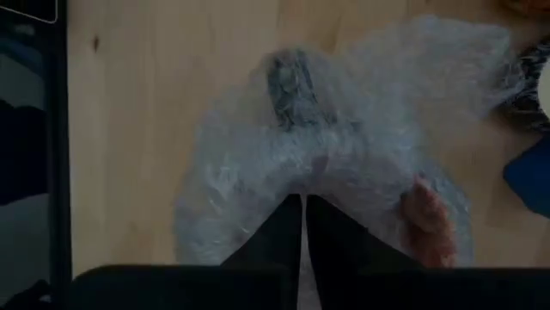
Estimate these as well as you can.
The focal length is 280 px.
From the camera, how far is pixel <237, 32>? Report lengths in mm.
Pixel <237, 32> appears at a camera distance of 201 mm.
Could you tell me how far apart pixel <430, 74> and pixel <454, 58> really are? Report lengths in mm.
Going straight from pixel <430, 74> to pixel <454, 58> covers 17 mm.
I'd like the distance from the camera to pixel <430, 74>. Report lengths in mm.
The distance between the lens and pixel <430, 74> is 176 mm.
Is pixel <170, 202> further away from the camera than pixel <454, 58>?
Yes
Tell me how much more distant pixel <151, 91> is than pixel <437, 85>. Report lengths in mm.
The difference in camera distance, pixel <151, 91> minus pixel <437, 85>, is 37 mm.
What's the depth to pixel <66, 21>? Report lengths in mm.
In this image, the depth of pixel <66, 21> is roughly 211 mm.
